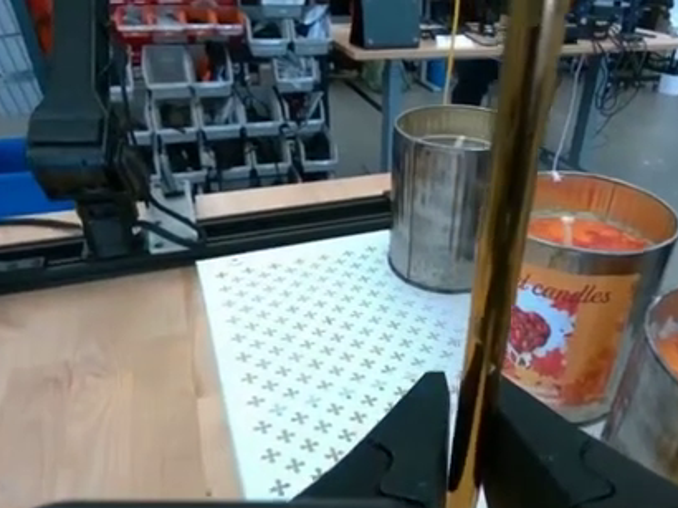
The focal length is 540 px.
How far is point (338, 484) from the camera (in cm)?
6.1
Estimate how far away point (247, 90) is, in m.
2.032
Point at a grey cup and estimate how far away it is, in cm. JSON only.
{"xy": [448, 196], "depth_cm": 28.1}
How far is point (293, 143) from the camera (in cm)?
215.1
